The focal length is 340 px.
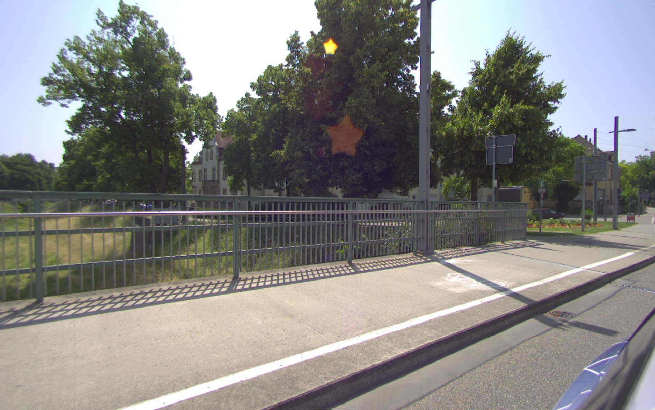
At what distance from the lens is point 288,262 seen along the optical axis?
17700 millimetres

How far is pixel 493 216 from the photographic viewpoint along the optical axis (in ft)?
33.9

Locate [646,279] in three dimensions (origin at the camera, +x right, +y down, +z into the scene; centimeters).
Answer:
(657, 153, 687)

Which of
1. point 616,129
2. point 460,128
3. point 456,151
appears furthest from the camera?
point 616,129

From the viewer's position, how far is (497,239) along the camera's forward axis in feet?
34.7

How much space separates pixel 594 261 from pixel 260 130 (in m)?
24.6

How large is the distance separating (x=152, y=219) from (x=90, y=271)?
20.8 feet

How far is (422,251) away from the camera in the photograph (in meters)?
8.39

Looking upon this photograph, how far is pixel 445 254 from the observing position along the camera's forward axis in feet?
27.1

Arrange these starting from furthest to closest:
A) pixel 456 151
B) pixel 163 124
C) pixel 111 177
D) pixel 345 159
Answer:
pixel 111 177 → pixel 163 124 → pixel 345 159 → pixel 456 151

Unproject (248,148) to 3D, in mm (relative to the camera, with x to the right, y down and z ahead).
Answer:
(-6972, -4669, 31489)

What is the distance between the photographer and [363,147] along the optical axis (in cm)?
1917

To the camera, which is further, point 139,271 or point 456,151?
point 139,271

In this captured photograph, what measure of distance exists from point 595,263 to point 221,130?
2905 centimetres

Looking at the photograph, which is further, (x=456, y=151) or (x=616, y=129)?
(x=616, y=129)

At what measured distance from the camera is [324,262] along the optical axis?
16128 millimetres

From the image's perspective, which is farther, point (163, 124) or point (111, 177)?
point (111, 177)

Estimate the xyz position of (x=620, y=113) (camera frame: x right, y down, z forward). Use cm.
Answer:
(2022, -570, 2305)

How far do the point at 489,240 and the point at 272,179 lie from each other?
806 inches

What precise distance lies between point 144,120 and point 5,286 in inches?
607

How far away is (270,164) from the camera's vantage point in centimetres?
2741

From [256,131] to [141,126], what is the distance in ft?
33.6

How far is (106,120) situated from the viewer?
30.1 metres
